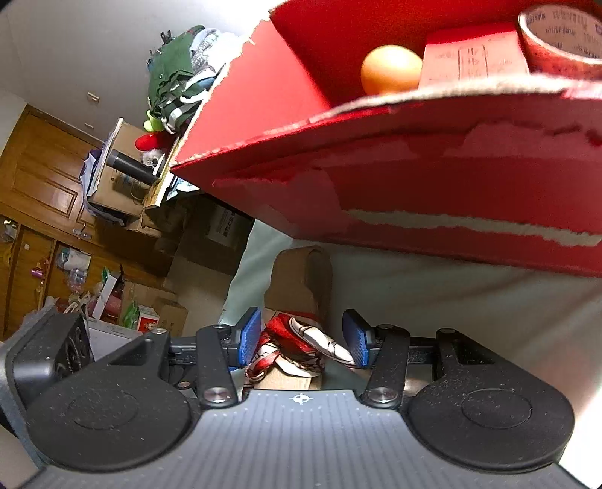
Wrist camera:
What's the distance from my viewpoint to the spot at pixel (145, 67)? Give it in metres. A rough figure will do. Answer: Approx. 0.83 m.
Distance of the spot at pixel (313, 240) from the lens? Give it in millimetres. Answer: Approx. 232 mm.
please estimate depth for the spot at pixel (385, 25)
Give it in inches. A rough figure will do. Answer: Approx. 7 in.
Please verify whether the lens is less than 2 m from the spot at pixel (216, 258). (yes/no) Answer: Yes.
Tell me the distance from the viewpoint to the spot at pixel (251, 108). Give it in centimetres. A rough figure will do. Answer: Approx. 21 cm.
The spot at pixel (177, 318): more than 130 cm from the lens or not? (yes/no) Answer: Yes.
